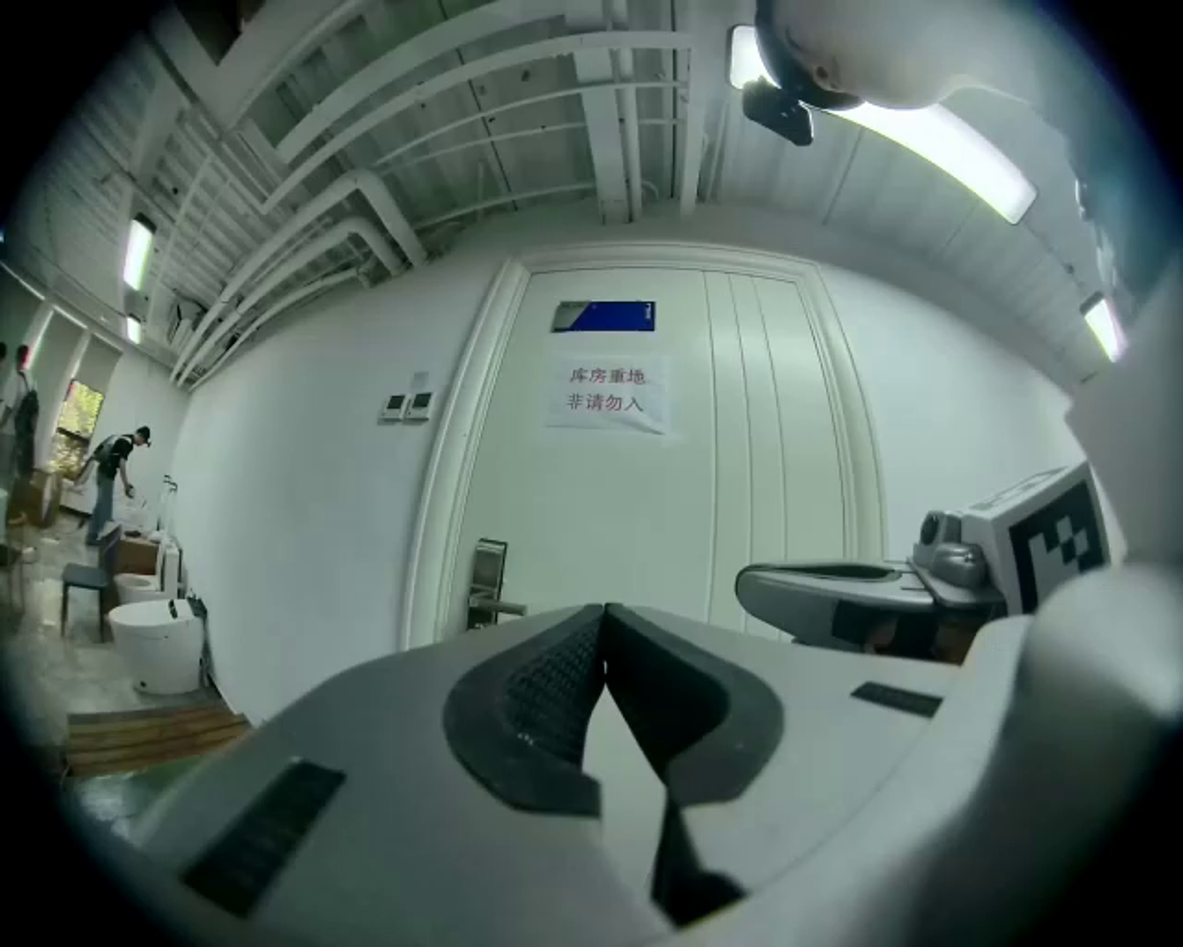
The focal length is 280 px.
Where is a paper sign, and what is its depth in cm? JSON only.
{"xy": [610, 393], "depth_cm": 65.1}
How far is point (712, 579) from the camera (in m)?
0.507
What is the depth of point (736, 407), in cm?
60.0
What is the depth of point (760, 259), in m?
0.714
